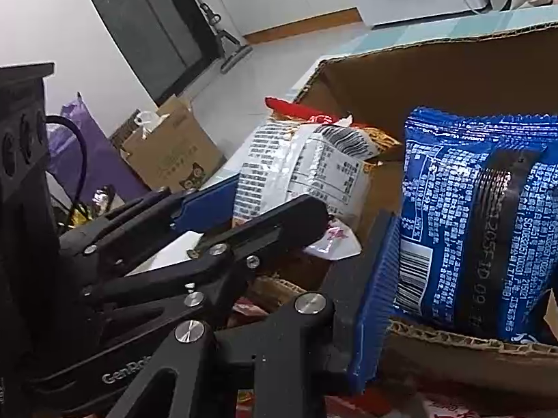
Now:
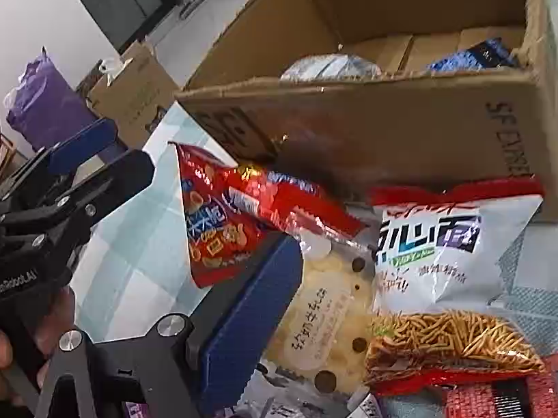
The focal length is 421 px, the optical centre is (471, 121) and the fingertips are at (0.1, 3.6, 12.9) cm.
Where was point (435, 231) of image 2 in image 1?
out of view
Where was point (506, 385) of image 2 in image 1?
out of view
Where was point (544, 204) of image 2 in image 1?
out of view
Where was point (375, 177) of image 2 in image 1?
[422, 372]
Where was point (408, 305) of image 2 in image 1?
out of view
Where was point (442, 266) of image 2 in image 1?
out of view
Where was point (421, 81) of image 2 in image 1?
[488, 352]
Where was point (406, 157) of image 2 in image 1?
[456, 372]
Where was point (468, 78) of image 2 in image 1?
[544, 359]
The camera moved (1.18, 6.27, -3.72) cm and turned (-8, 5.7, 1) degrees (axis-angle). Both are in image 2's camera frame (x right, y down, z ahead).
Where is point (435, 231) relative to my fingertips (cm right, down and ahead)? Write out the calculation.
Match in image 1: out of view, so can't triangulate
Estimated depth ≈ 17.8 cm
Right of the camera ≈ -1.6 cm
Down from the camera ≈ 4.8 cm
Offset = (right, down, depth) - fingertips = (-1.6, 4.8, 17.8) - (0.1, 3.6, 12.9) = (-1.7, 1.2, 4.9) cm
Between the fingers? no
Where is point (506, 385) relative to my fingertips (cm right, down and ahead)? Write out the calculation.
Match in image 1: out of view, so can't triangulate
Estimated depth ≈ 14.4 cm
Right of the camera ≈ 1.4 cm
Down from the camera ≈ 10.6 cm
Offset = (right, down, depth) - fingertips = (1.4, 10.6, 14.4) - (0.1, 3.6, 12.9) = (1.3, 7.0, 1.5) cm
Between the fingers? no
